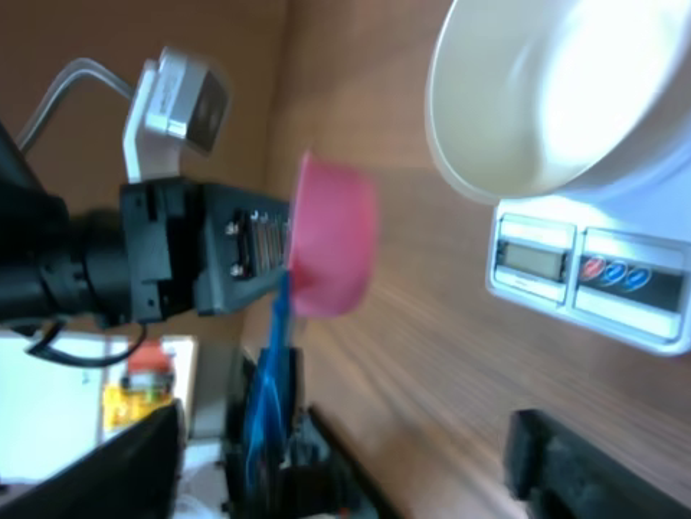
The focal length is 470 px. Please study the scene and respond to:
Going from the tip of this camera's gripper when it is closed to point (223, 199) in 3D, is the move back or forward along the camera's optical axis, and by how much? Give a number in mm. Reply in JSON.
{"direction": "forward", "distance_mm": 130}

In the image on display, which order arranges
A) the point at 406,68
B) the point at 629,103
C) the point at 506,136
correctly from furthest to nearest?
the point at 406,68 → the point at 506,136 → the point at 629,103

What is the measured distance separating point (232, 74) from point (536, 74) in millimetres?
733

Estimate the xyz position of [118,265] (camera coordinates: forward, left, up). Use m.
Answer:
(0.228, 0.110, -0.003)

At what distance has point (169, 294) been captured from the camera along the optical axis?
21.7cm

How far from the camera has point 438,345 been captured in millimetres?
451

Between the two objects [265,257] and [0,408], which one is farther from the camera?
[0,408]

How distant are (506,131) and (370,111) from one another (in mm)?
307

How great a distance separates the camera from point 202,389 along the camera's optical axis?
7.889 feet

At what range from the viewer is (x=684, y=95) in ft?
0.654

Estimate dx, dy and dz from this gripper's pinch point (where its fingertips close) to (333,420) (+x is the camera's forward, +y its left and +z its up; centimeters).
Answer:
(54.1, 1.8, -18.4)

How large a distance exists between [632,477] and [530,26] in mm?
315

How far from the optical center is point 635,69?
0.254 metres

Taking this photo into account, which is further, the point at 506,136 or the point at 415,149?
the point at 415,149

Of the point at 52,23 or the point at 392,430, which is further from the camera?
the point at 52,23

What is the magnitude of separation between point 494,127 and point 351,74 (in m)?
0.383

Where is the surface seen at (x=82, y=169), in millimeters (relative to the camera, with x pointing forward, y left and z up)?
(847, 474, 163)

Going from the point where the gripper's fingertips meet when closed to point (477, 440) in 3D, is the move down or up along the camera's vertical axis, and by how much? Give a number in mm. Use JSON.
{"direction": "down", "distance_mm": 120}

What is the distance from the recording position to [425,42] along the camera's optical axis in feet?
1.651

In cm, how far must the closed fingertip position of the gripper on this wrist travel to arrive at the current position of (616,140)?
17.5

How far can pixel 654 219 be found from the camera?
256 mm

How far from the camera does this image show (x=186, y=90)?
229mm

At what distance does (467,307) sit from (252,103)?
0.697 m

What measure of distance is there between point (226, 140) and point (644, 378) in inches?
33.22

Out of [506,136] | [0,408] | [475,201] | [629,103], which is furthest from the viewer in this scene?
[0,408]

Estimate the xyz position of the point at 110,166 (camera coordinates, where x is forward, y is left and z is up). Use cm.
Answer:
(86.3, 43.3, 17.1)

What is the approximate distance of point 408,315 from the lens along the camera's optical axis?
0.498m
